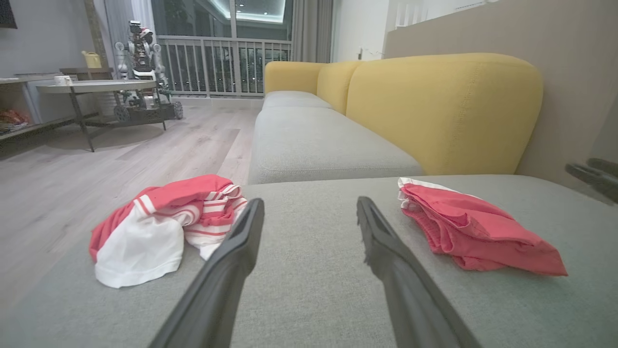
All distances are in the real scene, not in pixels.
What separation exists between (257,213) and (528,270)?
0.379m

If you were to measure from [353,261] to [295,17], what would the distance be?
3.516 meters

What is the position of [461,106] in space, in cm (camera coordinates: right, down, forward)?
(44.7, -17.2, 66.6)

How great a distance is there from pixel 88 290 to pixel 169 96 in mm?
2816

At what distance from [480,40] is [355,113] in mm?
690

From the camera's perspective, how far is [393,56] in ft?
5.343

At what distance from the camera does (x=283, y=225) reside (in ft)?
1.176

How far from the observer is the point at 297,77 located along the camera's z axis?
2.604 metres

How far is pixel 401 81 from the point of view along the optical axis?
0.951 metres

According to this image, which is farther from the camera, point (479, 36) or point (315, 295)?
point (479, 36)

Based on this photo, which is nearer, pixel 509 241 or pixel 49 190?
pixel 509 241

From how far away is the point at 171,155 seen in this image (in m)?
1.645

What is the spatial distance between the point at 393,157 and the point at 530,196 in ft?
1.192

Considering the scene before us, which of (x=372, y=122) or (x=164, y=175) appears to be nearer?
(x=372, y=122)

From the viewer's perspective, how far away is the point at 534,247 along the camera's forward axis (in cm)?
25.9

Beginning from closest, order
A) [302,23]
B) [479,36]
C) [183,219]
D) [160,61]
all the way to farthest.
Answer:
[183,219] < [479,36] < [160,61] < [302,23]

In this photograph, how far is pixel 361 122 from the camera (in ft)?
4.411

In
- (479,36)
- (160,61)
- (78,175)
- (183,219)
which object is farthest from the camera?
(160,61)

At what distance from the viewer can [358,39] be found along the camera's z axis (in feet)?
7.217

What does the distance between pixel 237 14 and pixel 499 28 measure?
3.361 meters

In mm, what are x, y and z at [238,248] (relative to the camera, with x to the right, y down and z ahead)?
(-21, 25, 72)

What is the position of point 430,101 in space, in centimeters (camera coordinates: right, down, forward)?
(41.1, -21.4, 77.0)

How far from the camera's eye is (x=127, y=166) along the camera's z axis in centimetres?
145.3
